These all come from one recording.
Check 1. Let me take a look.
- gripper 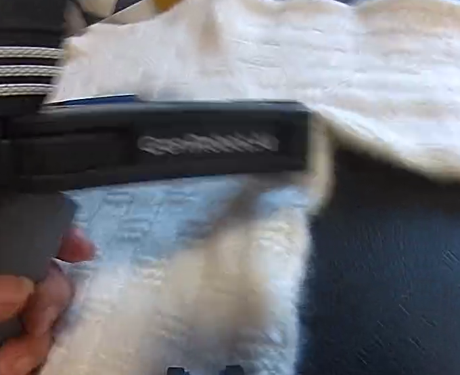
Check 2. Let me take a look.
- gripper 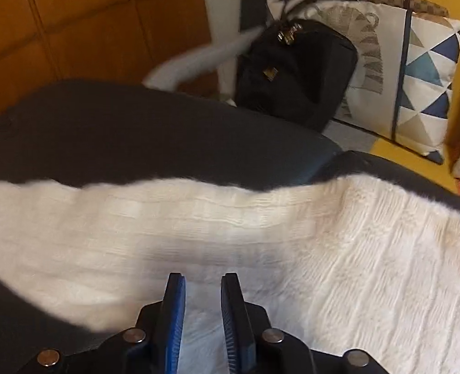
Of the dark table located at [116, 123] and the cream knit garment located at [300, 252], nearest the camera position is the cream knit garment.
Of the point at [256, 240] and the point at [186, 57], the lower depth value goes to the point at [256, 240].
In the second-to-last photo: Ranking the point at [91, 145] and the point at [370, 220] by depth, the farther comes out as the point at [370, 220].
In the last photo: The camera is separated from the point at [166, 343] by 7.3 centimeters.
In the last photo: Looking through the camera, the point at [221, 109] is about 35.2 centimeters away.
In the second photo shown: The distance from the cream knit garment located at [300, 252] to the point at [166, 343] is 10.9 centimeters.
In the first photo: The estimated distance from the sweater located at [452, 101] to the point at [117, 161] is 13.5 centimeters.
